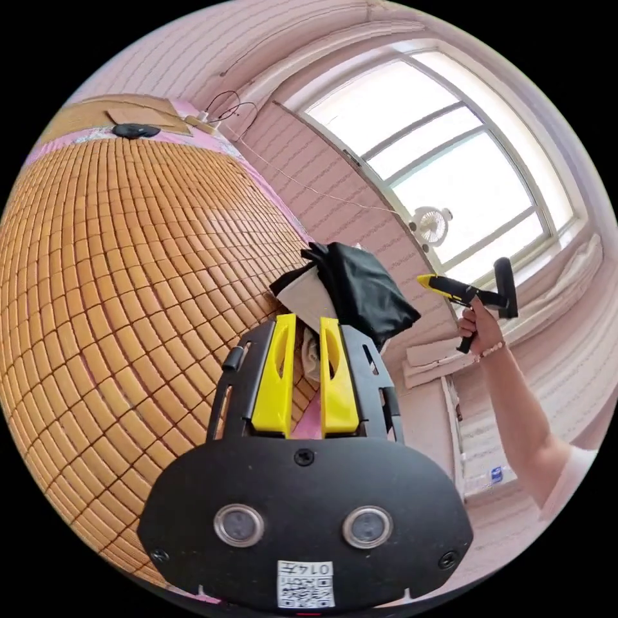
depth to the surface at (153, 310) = 25 centimetres
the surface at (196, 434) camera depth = 21 centimetres
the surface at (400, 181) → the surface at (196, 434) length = 165 centimetres
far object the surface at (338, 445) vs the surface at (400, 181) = The surface at (400, 181)
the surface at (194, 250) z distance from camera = 36 centimetres
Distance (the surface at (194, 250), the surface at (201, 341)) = 23 centimetres
